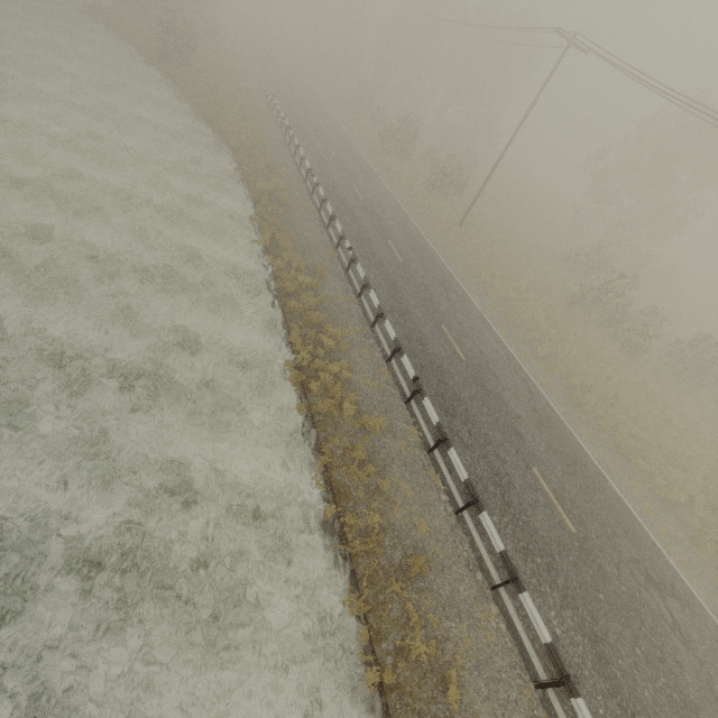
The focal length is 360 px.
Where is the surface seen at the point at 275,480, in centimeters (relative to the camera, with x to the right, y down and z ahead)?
(-237, 345, 1016)

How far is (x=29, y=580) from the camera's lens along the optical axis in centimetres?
712

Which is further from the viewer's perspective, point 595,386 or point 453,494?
point 595,386

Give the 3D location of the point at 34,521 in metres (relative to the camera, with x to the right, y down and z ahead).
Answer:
(-7.03, 3.51, 7.77)

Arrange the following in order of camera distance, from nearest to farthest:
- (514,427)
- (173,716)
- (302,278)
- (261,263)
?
1. (173,716)
2. (514,427)
3. (302,278)
4. (261,263)

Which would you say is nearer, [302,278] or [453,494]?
[453,494]

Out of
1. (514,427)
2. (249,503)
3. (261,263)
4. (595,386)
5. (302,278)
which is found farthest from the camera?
(595,386)

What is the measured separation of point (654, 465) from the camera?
51.8 ft

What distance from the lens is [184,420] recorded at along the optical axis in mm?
10469

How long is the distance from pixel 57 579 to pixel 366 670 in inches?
263

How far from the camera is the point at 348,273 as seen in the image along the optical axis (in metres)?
17.8

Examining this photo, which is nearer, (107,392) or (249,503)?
(249,503)

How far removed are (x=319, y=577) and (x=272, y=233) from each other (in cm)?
1543

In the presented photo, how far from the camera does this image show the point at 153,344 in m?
11.9

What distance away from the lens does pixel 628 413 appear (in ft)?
60.4

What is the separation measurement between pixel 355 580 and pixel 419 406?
608cm

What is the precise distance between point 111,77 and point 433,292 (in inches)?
1131

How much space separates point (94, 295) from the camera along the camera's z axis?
12.4m

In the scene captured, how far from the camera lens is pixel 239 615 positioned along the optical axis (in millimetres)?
7879
